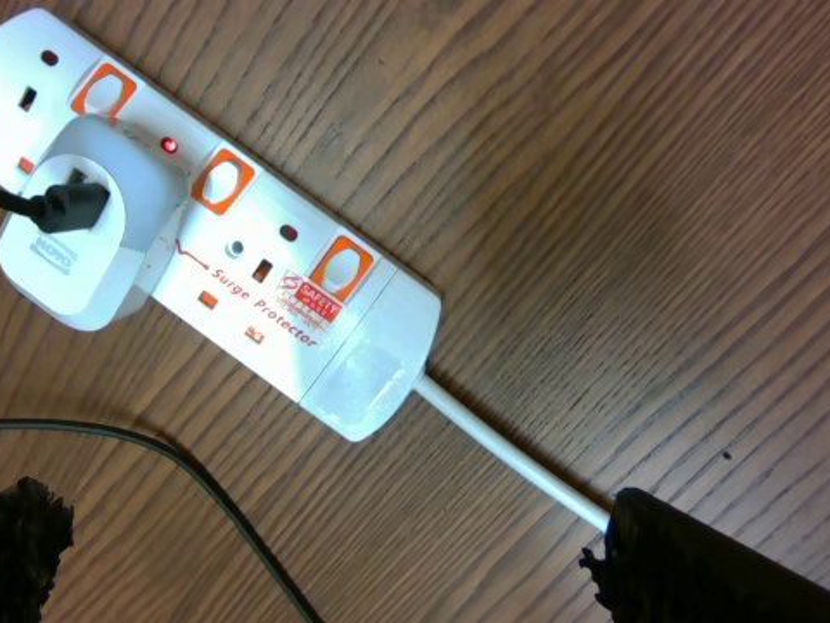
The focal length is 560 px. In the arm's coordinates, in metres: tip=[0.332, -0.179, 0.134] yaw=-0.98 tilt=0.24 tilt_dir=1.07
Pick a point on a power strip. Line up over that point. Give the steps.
Power strip: at (279, 284)
Going straight down, the gripper lands at: (373, 336)
Error right in the image ≈ -0.035 m
Error up in the image ≈ 0.018 m
Image right, in the arm's axes = (cos(yaw), sin(yaw)) = (cos(-0.98), sin(-0.98)) = (0.557, -0.830)
Image up, in the arm's axes = (-sin(yaw), cos(yaw)) = (0.830, 0.557)
Move = error right × image right + error up × image up = -0.035 × (0.557, -0.830) + 0.018 × (0.830, 0.557) = (-0.005, 0.039) m
New position = tip + move = (0.332, -0.179) + (-0.005, 0.039) = (0.327, -0.140) m
Distance to move = √((-0.005)² + 0.039²) = 0.039 m
Lined up before the move (within 0.02 m)? 0.039 ≥ 0.02, so no
